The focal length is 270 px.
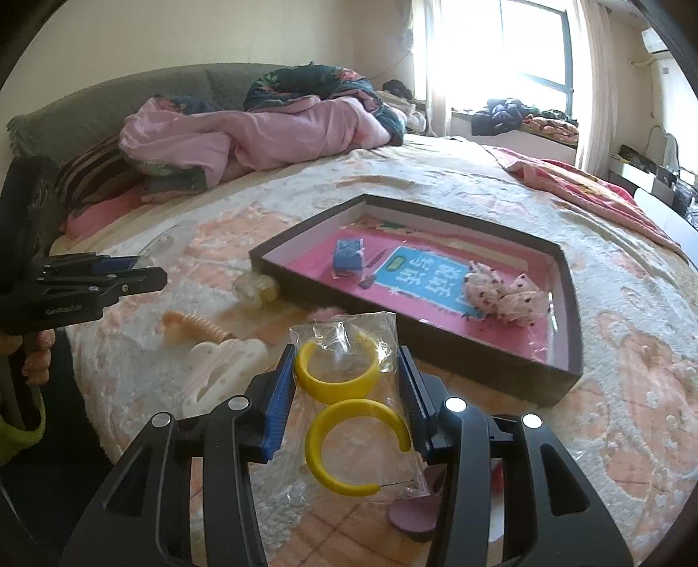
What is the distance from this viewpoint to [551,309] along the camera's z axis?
0.722ft

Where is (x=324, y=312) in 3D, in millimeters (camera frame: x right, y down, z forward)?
(-15, 18, 186)

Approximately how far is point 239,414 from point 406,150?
117.3cm

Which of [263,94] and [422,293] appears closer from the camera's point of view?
[422,293]

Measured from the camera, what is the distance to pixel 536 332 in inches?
7.81

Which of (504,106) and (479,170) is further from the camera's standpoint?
(504,106)

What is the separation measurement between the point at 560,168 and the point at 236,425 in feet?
5.354

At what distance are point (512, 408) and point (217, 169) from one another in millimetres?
812

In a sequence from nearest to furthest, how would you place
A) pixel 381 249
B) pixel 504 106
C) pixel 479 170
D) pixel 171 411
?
pixel 171 411 → pixel 381 249 → pixel 479 170 → pixel 504 106

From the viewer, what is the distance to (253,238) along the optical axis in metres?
0.376

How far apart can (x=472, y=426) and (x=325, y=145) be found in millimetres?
904

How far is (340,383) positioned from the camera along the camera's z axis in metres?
0.093

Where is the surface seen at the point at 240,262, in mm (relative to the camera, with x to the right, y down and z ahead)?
(-131, -30, 316)

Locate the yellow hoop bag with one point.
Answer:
(349, 393)

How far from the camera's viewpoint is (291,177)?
2.143 ft

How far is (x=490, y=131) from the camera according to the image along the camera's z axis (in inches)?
80.74

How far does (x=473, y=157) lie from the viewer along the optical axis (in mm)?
933

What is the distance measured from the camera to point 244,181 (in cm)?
65.9
